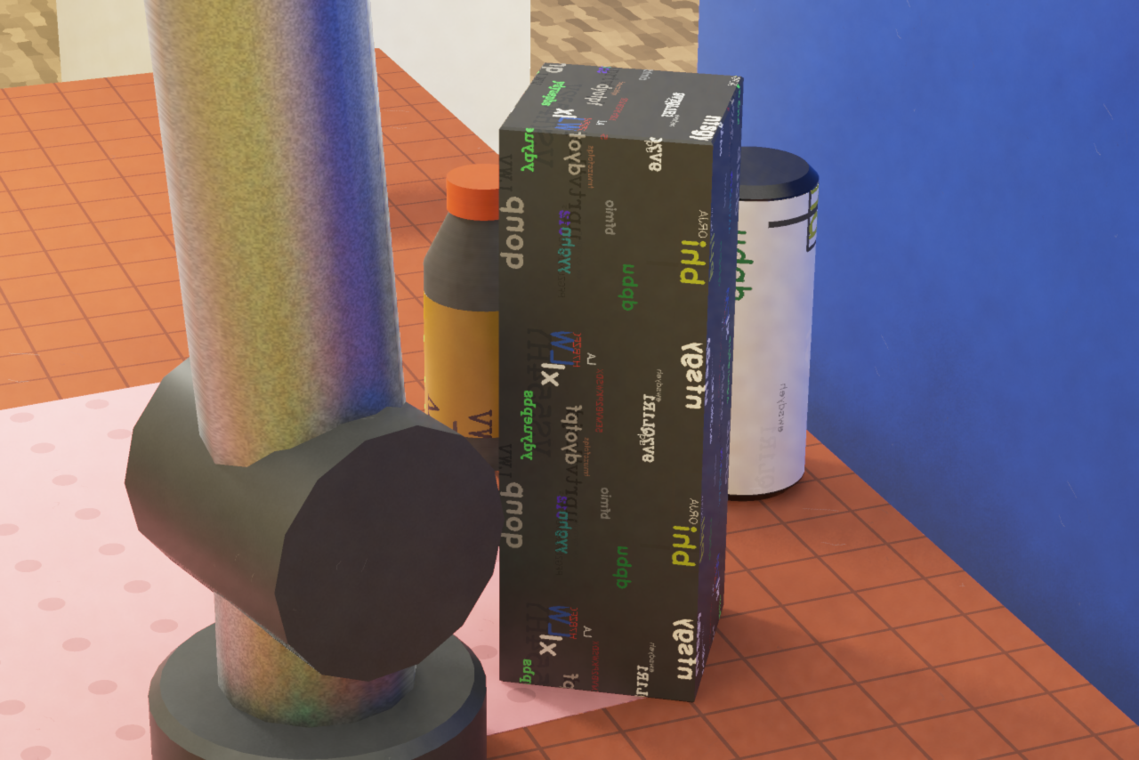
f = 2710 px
What's the distance from my viewpoint to the box at [616, 375]? Roughly is fine.
I'd estimate 35 inches.
What distance is the spot at pixel [726, 177] from the camera at? Roughly is fine.
Its depth is about 35 inches.
Which would the camera see as farther away: the spot at pixel [781, 167] or the spot at pixel [232, 14]?
The spot at pixel [781, 167] is deeper.
I want to know how far the spot at pixel [918, 586] is from the box at [616, 375]. Roughly is fine.
I'd say 7 inches.
In this picture, how far from the camera is the spot at pixel [550, 667]? Roughly is fine.
That's 37 inches.
dist the spot at pixel [781, 167] to the spot at pixel [726, 177]? Roughly is fine.
Somewhere around 6 inches.
Depth of the spot at pixel [918, 586] from the viewer? Roughly is fine.
Roughly 40 inches.
